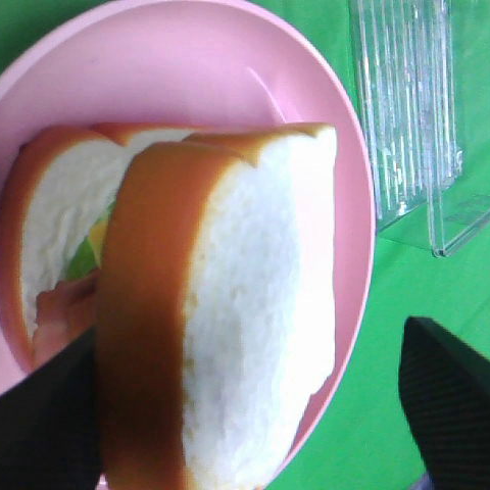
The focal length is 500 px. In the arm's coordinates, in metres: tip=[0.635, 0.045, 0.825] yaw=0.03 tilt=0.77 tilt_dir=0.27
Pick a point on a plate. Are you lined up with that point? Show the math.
Plate: pixel (172, 61)
Spot straight below the gripper: (261, 355)
Gap right in the image ≈ 0.036 m, after correcting for the viewing angle (in raw pixels, the point is left of the landing spot)
Gap up in the image ≈ 0.077 m
Image right, in the arm's axes = (cos(yaw), sin(yaw)) = (cos(0.03), sin(0.03)) = (1.000, 0.030)
Image up, in the arm's axes = (-sin(yaw), cos(yaw)) = (-0.030, 1.000)
Move = gap right × image right + gap up × image up = 0.036 × (1.000, 0.030) + 0.077 × (-0.030, 1.000) = (0.034, 0.078) m
Target = tip + move = (0.635, 0.045) + (0.034, 0.078) = (0.669, 0.123) m
Distance to move = √(0.034² + 0.078²) = 0.085 m
Lined up (within 0.02 m)? 0.085 ≥ 0.02, so no
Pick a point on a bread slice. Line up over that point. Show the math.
Bread slice: pixel (214, 341)
Spot straight below the gripper: (261, 355)
Gap right in the image ≈ -0.020 m
Gap up in the image ≈ 0.012 m
Image right, in the arm's axes = (cos(yaw), sin(yaw)) = (cos(0.03), sin(0.03)) = (1.000, 0.030)
Image up, in the arm's axes = (-sin(yaw), cos(yaw)) = (-0.030, 1.000)
Move = gap right × image right + gap up × image up = -0.020 × (1.000, 0.030) + 0.012 × (-0.030, 1.000) = (-0.020, 0.011) m
Target = tip + move = (0.635, 0.045) + (-0.020, 0.011) = (0.615, 0.056) m
Distance to move = √((-0.020)² + 0.011²) = 0.023 m
Lined up before the move (within 0.02 m)? 0.023 ≥ 0.02, so no
